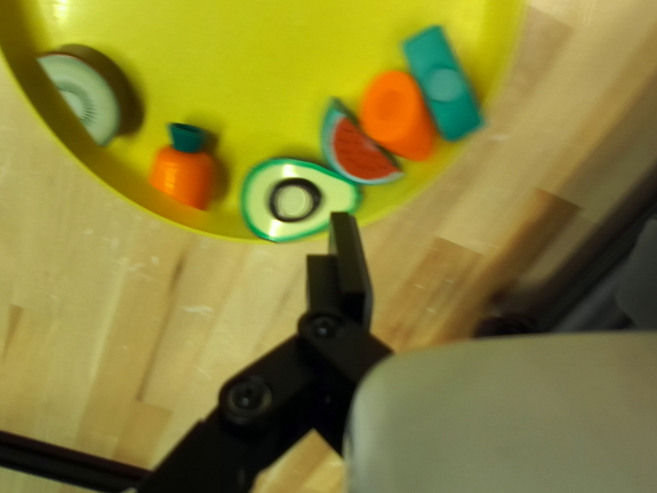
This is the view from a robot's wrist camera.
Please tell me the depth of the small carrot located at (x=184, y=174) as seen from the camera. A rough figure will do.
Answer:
25 cm
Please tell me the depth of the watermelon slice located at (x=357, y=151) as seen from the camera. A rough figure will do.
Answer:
26 cm
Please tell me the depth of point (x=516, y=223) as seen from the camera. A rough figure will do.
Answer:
31 cm
